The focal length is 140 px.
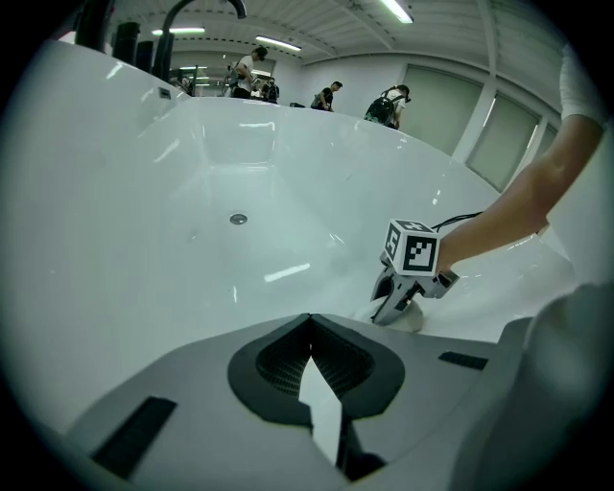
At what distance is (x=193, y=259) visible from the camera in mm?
372

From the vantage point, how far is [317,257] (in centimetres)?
51.1

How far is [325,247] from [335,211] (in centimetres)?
18.2

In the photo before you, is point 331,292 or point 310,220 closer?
point 331,292

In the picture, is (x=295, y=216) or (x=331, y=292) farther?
(x=295, y=216)

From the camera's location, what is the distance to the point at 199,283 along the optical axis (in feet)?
1.099

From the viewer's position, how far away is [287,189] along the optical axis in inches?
30.50

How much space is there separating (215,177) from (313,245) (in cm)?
68.2

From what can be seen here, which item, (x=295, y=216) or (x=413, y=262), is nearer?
(x=413, y=262)

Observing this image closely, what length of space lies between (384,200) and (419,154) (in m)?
0.193

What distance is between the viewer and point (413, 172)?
1.236 feet

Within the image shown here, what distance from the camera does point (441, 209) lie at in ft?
1.100

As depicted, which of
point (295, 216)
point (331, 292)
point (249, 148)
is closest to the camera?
point (331, 292)

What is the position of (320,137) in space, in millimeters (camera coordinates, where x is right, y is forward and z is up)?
(53, 631, 550)

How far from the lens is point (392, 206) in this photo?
1.470 feet

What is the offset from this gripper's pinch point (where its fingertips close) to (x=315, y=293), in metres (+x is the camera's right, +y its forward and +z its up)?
(0.006, 0.306, -0.084)

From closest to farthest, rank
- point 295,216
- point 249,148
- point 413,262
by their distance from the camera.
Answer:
point 413,262 → point 295,216 → point 249,148

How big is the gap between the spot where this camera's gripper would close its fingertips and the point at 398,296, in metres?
0.192

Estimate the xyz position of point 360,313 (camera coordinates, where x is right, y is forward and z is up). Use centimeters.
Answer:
(10.2, 27.4, -13.5)

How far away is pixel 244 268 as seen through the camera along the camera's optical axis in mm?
407

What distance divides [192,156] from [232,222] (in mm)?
571

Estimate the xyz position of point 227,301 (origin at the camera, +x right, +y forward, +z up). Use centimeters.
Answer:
(-21.0, 33.2, -14.0)

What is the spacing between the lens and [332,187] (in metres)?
0.626

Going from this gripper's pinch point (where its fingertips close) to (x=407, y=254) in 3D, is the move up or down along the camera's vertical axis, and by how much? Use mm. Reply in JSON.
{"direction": "up", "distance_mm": 42}

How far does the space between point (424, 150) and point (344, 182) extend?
1.052 ft

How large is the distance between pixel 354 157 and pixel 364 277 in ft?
1.542

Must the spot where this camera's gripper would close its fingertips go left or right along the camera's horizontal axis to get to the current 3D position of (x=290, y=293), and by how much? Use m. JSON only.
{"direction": "left", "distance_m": 0.064}
